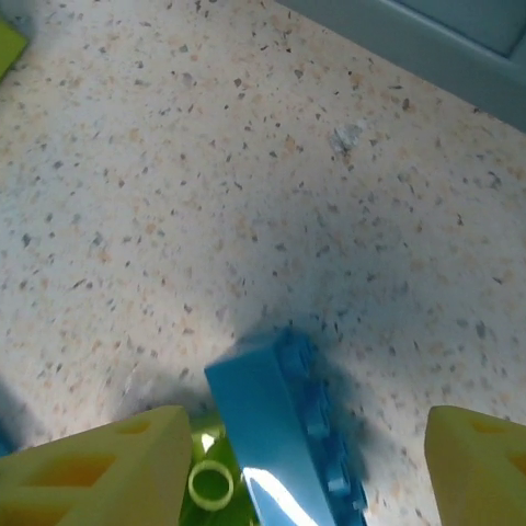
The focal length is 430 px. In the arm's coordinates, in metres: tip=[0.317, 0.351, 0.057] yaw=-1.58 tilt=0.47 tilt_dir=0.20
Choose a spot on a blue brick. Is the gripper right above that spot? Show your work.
Blue brick: pixel (290, 452)
Spot straight below the gripper: (314, 399)
Gap right in the picture ≈ -0.006 m
Gap up in the picture ≈ -0.012 m
Picture right, in the arm's axes = (cos(yaw), sin(yaw)) = (cos(-1.58), sin(-1.58)) = (-0.009, -1.000)
Picture up, in the arm's axes = (-sin(yaw), cos(yaw)) = (1.000, -0.009)
Move = gap right · picture right + gap up · picture up = -0.006 · (-0.009, -1.000) + (-0.012) · (1.000, -0.009) = (-0.012, 0.006) m
Goal = tip + move = (0.317, 0.351) + (-0.012, 0.006) = (0.305, 0.357) m
Distance to move = √((-0.012)² + 0.006²) = 0.013 m
Lined up (within 0.02 m)? 0.013 < 0.02, so yes
